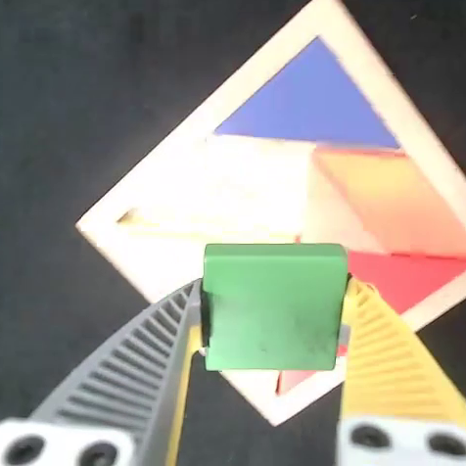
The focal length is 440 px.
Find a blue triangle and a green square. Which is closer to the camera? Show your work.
Blue triangle: at (310, 103), depth ≈ 15.4 cm
Green square: at (274, 295), depth ≈ 12.1 cm
Depths: 12.1 < 15.4
Closer: green square
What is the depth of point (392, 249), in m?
0.17
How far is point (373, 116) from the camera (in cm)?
15.4
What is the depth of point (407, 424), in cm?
7.5
